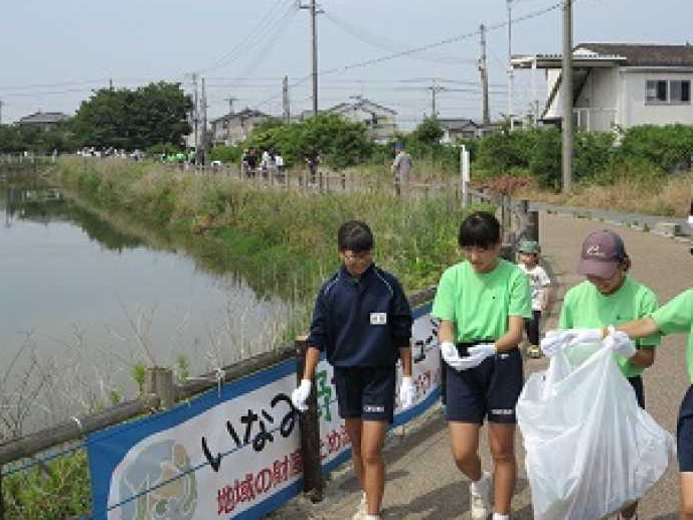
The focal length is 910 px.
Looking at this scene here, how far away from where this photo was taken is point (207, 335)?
1259 centimetres

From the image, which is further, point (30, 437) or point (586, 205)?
point (586, 205)

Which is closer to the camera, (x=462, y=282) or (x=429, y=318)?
(x=462, y=282)

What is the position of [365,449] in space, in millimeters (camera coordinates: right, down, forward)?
(93, 915, 4397)

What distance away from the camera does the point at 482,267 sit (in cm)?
423

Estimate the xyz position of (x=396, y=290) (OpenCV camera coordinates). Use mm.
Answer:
(245, 147, 4428)

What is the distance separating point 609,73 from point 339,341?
32586 mm

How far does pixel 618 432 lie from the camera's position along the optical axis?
12.1ft

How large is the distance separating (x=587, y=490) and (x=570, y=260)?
437 inches

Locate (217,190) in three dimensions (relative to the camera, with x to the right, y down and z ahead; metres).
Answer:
(-4.38, -2.36, 30.92)

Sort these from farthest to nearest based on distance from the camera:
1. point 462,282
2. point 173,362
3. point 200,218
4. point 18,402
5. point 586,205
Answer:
point 200,218 > point 586,205 > point 173,362 > point 18,402 > point 462,282

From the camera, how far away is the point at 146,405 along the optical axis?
4.38m

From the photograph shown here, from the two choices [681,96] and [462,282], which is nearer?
[462,282]

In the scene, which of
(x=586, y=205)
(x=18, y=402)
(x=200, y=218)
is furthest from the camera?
(x=200, y=218)

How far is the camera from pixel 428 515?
4.87m

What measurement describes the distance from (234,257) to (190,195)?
883 cm

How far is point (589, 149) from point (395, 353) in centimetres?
2535

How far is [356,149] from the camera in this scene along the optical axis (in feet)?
114

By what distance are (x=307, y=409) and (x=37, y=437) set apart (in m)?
1.75

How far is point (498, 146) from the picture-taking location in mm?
32794

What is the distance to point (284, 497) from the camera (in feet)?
17.0

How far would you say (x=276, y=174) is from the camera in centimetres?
2856

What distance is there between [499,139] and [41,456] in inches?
1135
